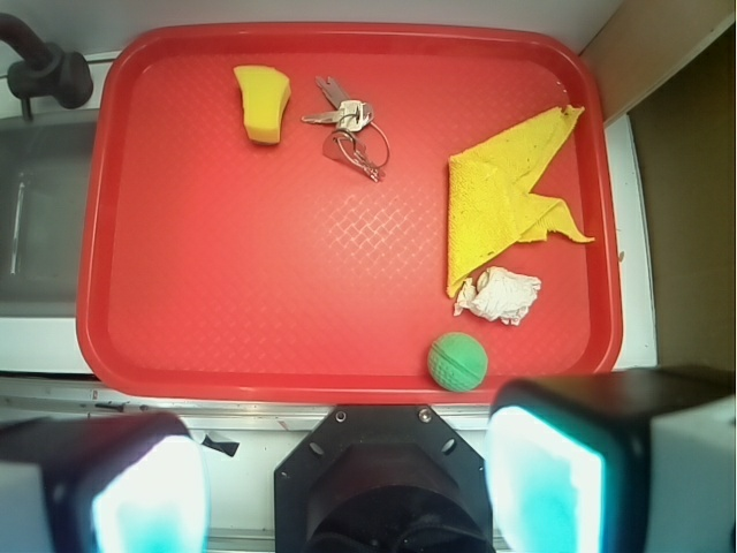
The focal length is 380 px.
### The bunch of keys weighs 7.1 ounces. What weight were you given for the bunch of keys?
7.1 ounces

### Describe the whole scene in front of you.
I'm looking down at a red tray with rounded corners and a textured surface. A yellow sponge and a set of keys lie near its far edge, with a folded yellow cloth, a crumpled white paper and a green ball towards the right. Parts of my gripper show along the bottom of the view, and a grey basin-like surface is on the left.

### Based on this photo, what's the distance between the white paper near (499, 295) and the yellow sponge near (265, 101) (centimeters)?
The estimated distance from the yellow sponge near (265, 101) to the white paper near (499, 295) is 21.6 cm.

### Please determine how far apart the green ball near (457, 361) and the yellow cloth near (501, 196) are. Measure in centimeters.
The segment joining the green ball near (457, 361) and the yellow cloth near (501, 196) has a length of 11.9 cm.

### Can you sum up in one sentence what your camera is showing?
A red tray holds a yellow sponge, a bunch of keys, a yellow cloth, a crumpled piece of white paper and a green ball.

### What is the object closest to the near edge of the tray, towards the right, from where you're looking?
It's a green ball.

